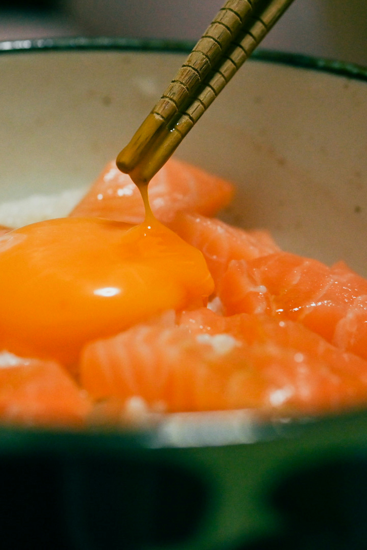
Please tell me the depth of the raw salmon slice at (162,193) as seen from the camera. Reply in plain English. The z-distance from the camera to the raw salmon slice at (162,193) is 14.8 cm.
